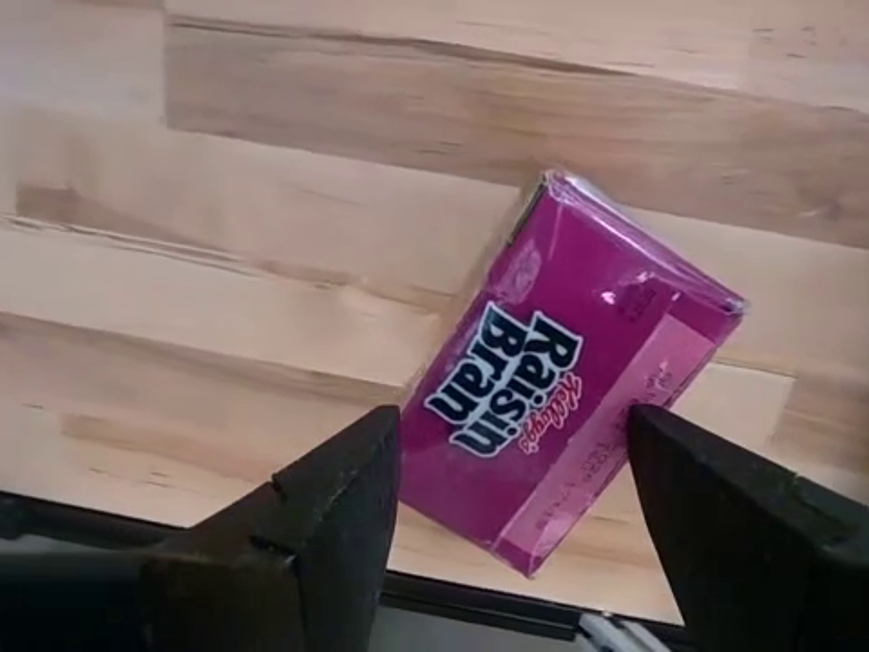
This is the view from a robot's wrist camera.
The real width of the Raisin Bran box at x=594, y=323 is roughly 0.038 metres.
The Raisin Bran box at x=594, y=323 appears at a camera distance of 0.103 metres.
